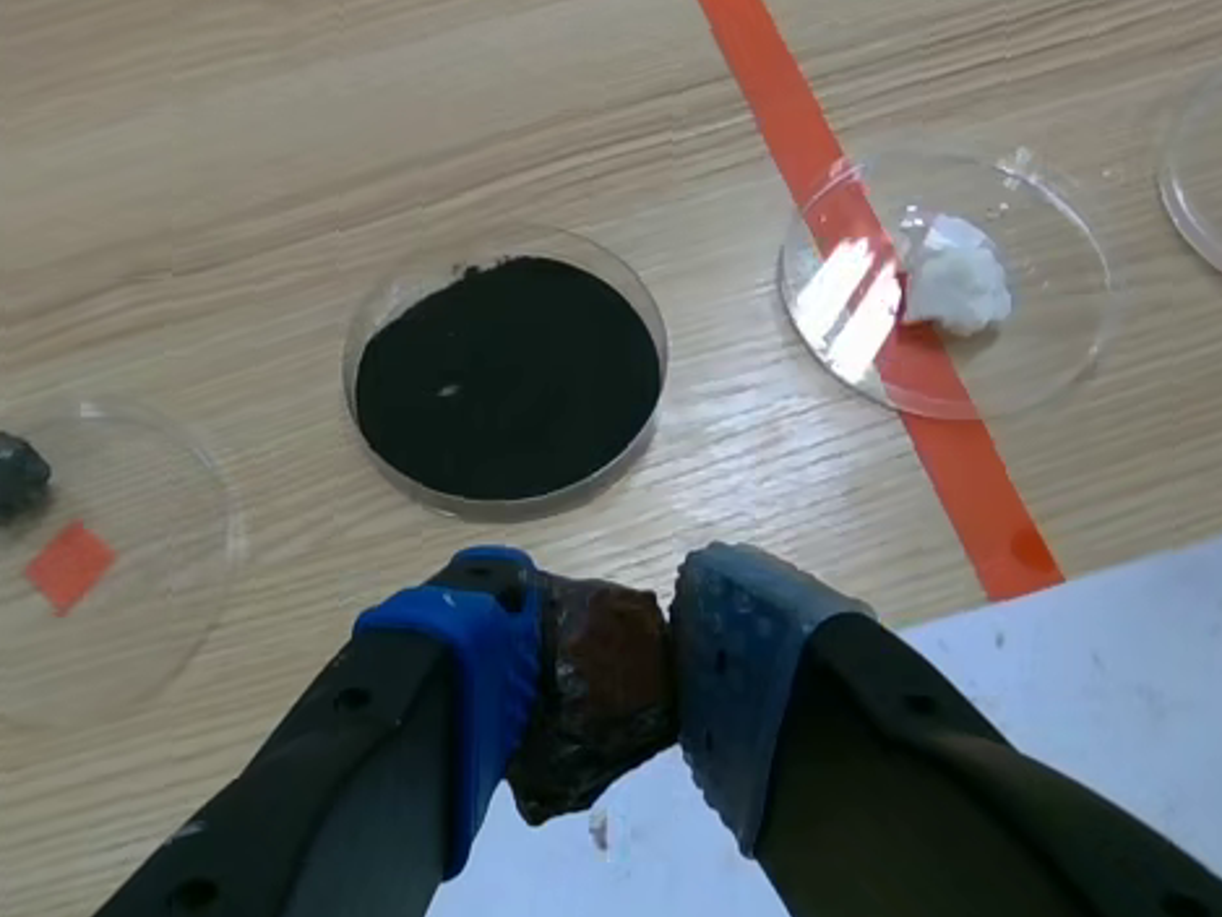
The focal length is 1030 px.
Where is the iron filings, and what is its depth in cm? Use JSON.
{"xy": [506, 376], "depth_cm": 28.8}
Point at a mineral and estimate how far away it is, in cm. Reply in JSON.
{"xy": [584, 717], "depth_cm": 14.1}
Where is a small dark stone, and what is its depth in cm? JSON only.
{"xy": [1, 475], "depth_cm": 26.8}
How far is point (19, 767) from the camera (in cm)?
26.0
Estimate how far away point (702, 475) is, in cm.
27.6
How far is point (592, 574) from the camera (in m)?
0.268
